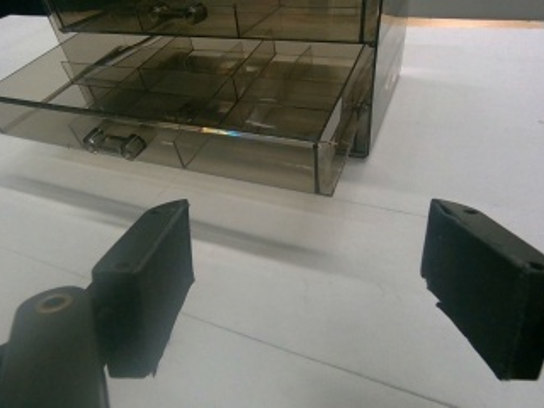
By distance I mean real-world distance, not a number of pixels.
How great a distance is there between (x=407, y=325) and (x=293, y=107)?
0.145 meters

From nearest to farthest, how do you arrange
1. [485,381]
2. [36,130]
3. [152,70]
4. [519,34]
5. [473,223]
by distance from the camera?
[473,223] → [485,381] → [36,130] → [152,70] → [519,34]

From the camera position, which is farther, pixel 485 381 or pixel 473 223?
pixel 485 381

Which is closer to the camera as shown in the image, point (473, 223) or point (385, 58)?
point (473, 223)

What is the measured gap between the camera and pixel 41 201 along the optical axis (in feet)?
0.777

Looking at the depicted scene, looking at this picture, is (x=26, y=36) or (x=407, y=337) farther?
(x=26, y=36)

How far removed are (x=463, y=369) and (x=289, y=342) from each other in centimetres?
6.6

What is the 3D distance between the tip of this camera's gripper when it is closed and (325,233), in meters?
0.083

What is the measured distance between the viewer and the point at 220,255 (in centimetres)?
18.9

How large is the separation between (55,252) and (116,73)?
0.141 metres

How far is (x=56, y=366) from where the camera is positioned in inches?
1.99

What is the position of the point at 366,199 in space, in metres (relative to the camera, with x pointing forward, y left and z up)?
(0.209, -0.053, 0.002)

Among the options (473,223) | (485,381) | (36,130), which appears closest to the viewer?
(473,223)

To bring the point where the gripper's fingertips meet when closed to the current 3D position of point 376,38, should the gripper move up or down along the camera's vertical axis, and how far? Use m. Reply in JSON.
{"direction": "up", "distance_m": 0.090}

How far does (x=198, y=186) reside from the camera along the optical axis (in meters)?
0.233

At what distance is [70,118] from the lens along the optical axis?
7.85 inches

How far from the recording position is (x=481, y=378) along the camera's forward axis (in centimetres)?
13.3

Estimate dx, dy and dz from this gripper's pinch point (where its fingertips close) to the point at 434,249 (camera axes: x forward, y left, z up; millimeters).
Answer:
(-18, -32, -5)

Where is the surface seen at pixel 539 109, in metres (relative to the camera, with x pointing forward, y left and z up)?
(0.258, -0.190, 0.067)

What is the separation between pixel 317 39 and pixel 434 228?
5.63 inches

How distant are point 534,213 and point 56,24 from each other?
0.330 metres

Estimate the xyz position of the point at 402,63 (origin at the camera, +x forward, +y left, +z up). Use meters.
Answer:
(0.326, -0.116, 0.125)

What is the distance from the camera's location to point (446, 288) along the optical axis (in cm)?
8.9

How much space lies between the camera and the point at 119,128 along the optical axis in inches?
7.48

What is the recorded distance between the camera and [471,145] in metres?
0.236

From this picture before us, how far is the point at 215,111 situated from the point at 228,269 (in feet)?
0.400

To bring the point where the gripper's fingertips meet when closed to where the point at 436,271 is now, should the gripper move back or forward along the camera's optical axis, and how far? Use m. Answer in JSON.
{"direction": "back", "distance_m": 0.019}
